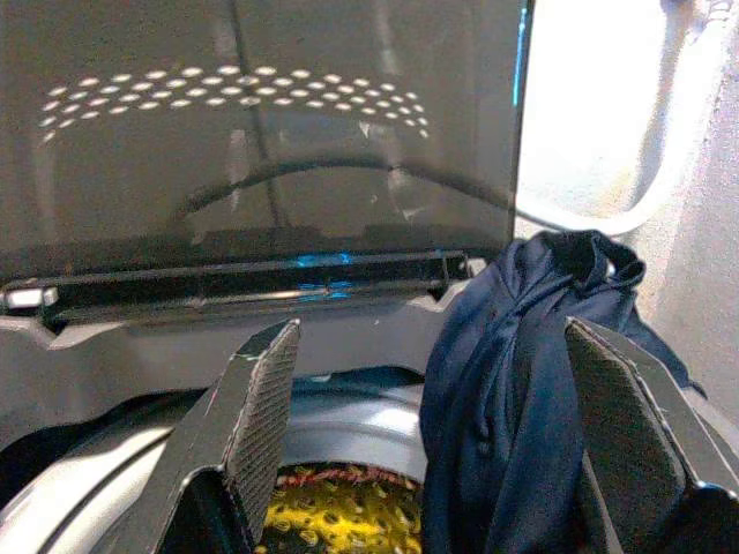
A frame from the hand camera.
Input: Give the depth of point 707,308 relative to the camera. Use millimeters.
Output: 622 mm
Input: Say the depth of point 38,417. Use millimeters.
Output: 332 mm
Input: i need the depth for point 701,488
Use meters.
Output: 0.062 m
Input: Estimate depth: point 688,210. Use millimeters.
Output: 637 mm
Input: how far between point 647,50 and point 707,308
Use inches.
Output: 13.5 in
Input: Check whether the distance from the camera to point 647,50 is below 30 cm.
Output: Nope
